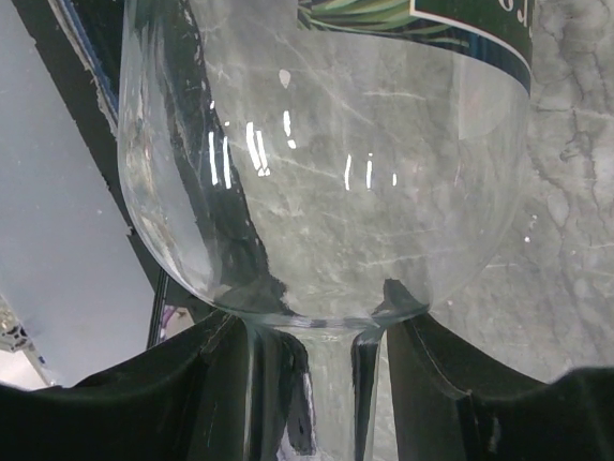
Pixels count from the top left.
(1) the depth at the spot at x=455, y=77? Roughly is fine.
Solution: Roughly 76 mm.
(2) Estimate depth: the spot at x=454, y=228. Roughly is fine.
Solution: Roughly 87 mm.
(3) Is the spot at x=11, y=14 more in the foreground than the spot at x=611, y=59? Reply YES or NO.
Solution: NO.
